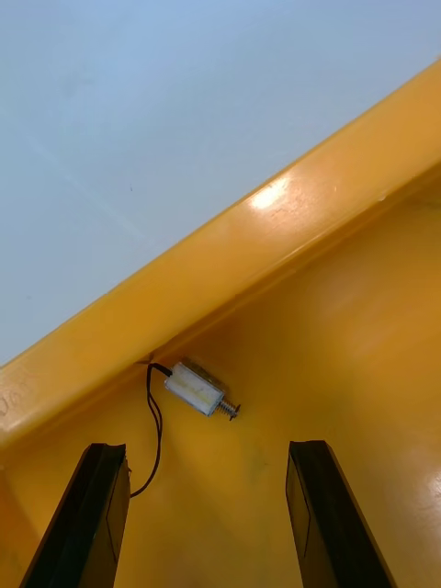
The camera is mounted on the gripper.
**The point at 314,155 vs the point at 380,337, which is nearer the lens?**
The point at 314,155.

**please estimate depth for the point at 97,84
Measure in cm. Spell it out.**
Fifteen centimetres.

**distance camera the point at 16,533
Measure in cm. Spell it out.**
Fifteen centimetres.

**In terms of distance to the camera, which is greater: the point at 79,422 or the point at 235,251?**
The point at 79,422.

